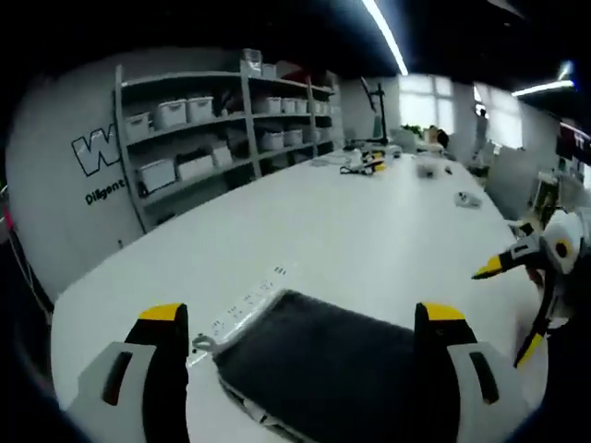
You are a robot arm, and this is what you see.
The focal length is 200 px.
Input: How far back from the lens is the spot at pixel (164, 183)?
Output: Close to 183.9 centimetres.
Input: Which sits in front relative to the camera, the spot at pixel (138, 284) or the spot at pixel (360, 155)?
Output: The spot at pixel (138, 284) sits closer.
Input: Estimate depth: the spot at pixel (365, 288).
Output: Looks like 31.3 centimetres.
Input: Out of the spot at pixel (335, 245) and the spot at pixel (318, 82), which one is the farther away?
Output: The spot at pixel (318, 82) lies farther out.
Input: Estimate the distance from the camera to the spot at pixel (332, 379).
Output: Roughly 16.0 centimetres from the viewpoint.
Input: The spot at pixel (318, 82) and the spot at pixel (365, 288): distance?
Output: 524.3 centimetres
